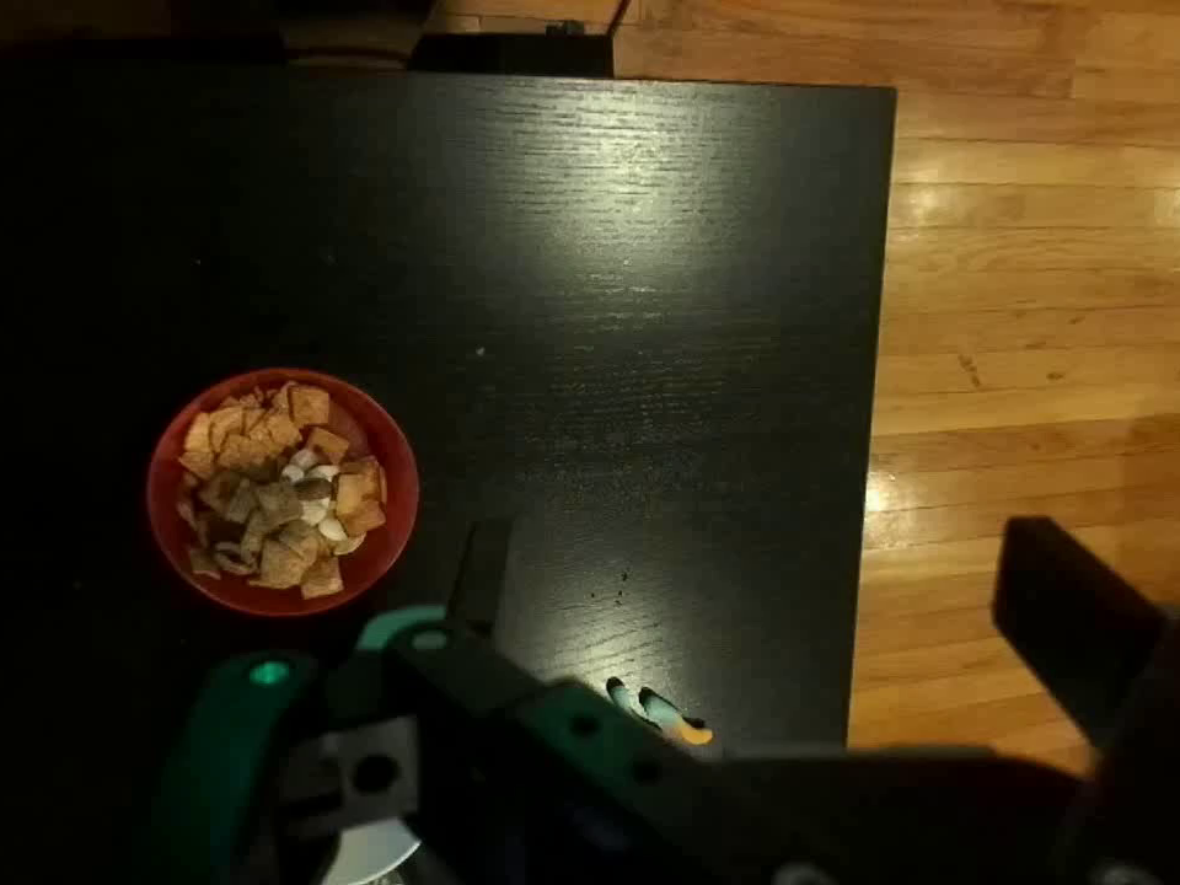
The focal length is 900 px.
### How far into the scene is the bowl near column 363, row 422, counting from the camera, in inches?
18.0 in from the camera.

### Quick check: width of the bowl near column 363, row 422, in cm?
That'd be about 12.5 cm.

